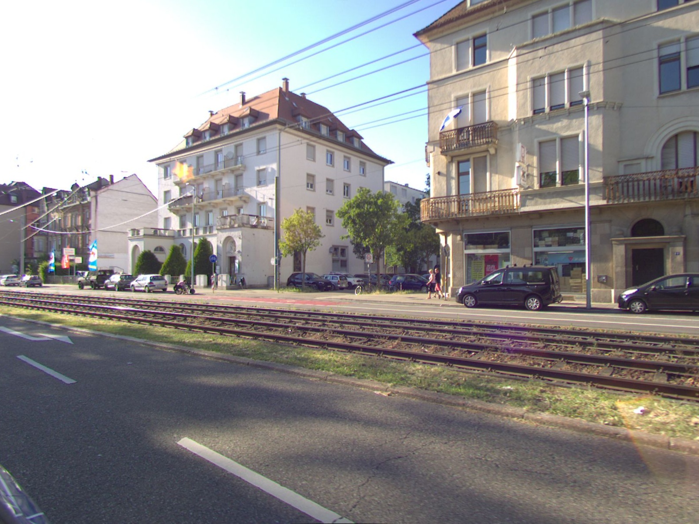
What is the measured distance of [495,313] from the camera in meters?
16.5

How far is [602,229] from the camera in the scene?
2064 centimetres

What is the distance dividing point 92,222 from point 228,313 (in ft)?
220

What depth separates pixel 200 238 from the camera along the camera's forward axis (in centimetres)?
5104

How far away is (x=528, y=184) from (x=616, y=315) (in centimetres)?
863

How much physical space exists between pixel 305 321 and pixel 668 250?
16.5 metres

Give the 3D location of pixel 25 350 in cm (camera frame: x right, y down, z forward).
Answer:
(-619, 164, 827)

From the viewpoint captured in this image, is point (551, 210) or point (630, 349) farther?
point (551, 210)

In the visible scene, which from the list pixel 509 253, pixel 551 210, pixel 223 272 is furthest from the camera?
pixel 223 272

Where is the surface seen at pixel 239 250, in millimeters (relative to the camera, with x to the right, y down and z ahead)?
(-10213, -1042, 40388)

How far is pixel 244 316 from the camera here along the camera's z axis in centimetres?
1468

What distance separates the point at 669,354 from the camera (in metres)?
7.59

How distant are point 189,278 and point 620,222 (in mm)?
35742

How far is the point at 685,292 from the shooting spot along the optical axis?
1547 centimetres

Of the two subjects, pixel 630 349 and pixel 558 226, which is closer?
pixel 630 349

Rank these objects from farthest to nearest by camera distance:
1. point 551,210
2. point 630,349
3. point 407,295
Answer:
point 407,295 > point 551,210 > point 630,349

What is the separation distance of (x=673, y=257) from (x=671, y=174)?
3.41 metres

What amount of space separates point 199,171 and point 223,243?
46.2 ft

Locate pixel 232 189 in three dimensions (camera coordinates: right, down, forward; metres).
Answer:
(-12.80, -7.76, 47.57)

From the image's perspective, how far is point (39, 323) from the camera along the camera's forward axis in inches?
477

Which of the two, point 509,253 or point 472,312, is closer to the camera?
point 472,312

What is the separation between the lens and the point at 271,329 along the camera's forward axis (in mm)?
11475

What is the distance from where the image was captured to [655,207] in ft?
63.7
